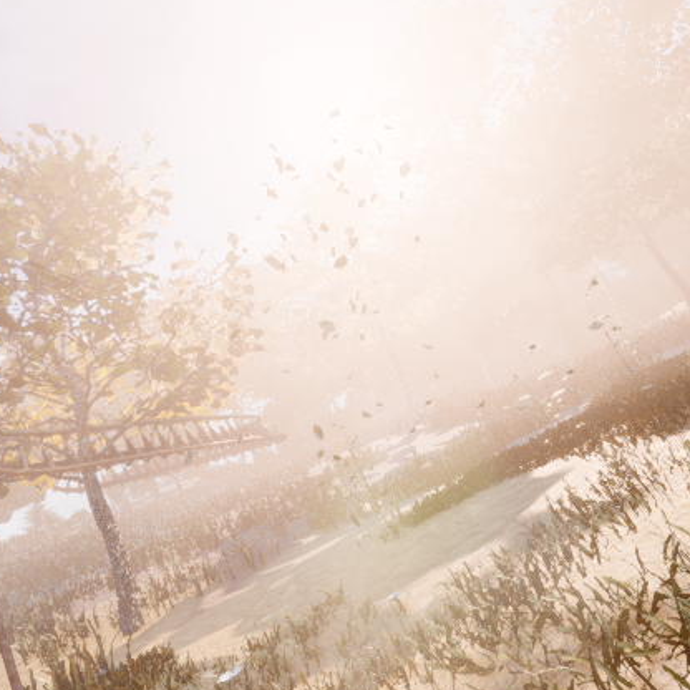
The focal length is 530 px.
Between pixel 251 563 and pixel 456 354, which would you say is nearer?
pixel 251 563

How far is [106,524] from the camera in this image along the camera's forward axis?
829 inches

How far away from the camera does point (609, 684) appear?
2.97 metres

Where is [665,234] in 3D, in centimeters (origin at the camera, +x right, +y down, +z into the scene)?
(4436, -1527, 7099)

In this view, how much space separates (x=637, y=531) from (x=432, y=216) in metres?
54.0

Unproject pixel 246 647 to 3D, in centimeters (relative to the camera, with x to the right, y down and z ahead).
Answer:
(-171, 532, 937)

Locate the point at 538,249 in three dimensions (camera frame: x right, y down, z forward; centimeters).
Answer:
(1983, -977, 5325)

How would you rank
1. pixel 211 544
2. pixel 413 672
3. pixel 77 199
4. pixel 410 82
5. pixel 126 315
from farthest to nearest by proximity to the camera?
pixel 410 82 → pixel 211 544 → pixel 77 199 → pixel 126 315 → pixel 413 672

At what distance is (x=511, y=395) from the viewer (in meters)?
38.1

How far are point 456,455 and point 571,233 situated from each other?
29714 mm

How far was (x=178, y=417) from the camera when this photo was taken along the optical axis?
2730 cm

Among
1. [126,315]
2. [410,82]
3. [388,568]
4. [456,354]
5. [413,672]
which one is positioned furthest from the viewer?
[456,354]

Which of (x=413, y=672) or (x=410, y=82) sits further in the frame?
(x=410, y=82)

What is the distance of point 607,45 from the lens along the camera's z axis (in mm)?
47116

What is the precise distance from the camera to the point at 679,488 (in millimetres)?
5481

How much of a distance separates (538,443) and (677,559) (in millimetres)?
9871

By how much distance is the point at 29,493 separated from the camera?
55462 mm

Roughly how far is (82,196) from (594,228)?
123ft

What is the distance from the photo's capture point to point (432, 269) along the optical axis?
50.8 m

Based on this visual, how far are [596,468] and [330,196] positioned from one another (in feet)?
147

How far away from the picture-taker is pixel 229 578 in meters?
21.7

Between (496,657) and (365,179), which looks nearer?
(496,657)

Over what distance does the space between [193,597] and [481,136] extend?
4209 centimetres
